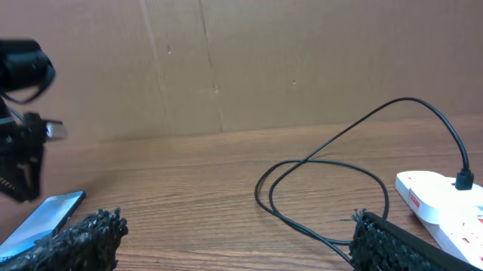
- In image terms, is the power strip near <447, 207> left of the end effector? True or false?
- false
- How much space is there between your fingertips and the phone near <46, 220> (centimetres)? No need to be exact.
- around 45 cm
- Looking at the gripper, is the connector near <465, 177> off to its left or its right?
- right
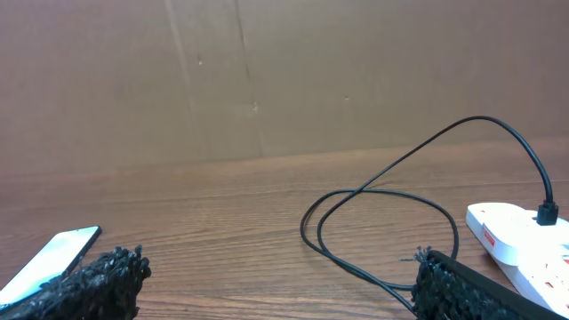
- In image terms, is the power strip near <526, 245> left of the end effector? True or false?
- false
- How much space is there between your fingertips and the connector near <548, 212> (centimetres)? No need to be exact.
- around 29 cm
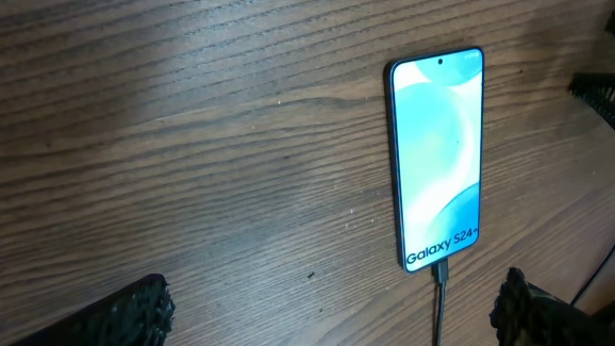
- In image terms, is the phone near <432, 81> left of the end effector? True or false?
- false
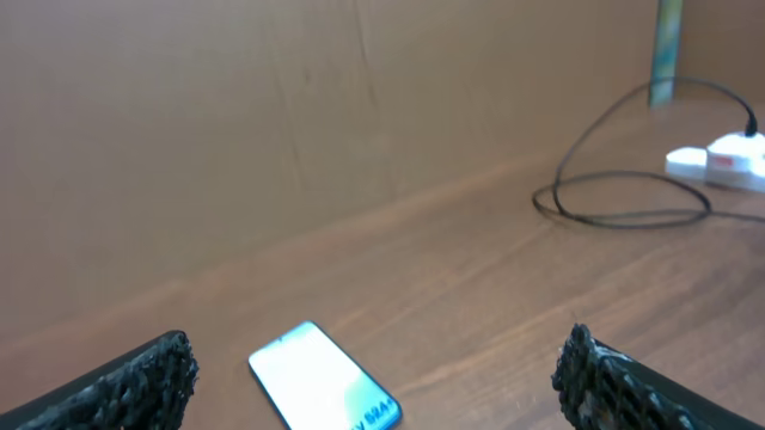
- In image terms, is the phone near <325, 394> left of the end effector? True or false?
- true
